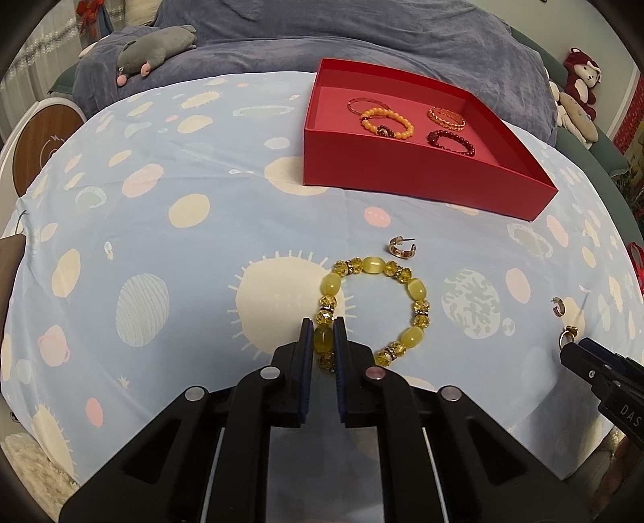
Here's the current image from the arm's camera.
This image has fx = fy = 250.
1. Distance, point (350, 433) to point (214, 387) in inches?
2.9 in
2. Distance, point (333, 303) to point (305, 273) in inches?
1.0 in
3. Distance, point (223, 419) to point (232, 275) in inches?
3.6 in
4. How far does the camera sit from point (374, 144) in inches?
5.7 in
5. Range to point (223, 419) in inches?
2.4 in
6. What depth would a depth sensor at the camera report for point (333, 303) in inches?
5.3 in
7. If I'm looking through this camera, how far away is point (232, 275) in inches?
5.5 in
